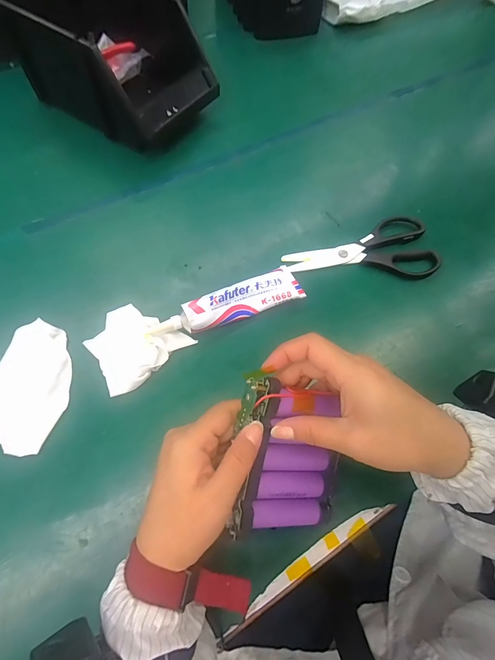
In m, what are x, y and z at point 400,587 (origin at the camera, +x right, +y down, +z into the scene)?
(0.173, 0.291, 0.366)

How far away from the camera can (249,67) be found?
55.9cm

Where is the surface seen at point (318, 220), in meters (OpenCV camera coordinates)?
(0.092, -0.144, 0.425)

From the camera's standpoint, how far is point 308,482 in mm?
260

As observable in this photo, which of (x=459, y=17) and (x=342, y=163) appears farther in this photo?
(x=459, y=17)

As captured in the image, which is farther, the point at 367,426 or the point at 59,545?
the point at 59,545

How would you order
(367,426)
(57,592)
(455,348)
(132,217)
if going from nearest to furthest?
(367,426) → (57,592) → (455,348) → (132,217)

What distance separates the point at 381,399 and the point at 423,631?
0.297 metres

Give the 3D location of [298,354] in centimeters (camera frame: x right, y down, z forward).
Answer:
(3.6, 1.7, 23.1)

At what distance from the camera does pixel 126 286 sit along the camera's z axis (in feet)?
1.231

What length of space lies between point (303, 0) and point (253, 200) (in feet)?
1.369

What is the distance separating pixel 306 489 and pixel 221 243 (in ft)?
0.934

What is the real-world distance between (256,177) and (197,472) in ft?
1.260

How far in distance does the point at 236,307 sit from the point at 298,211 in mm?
173

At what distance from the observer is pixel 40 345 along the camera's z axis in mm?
327

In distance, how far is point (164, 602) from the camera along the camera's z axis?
0.196 metres

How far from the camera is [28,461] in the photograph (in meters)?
0.290

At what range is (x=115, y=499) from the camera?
282 mm

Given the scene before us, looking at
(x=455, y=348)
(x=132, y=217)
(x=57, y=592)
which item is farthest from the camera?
(x=132, y=217)

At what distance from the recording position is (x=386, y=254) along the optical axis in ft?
1.295

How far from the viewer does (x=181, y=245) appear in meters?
0.395

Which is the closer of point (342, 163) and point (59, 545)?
point (59, 545)

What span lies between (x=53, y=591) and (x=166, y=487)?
0.497 ft
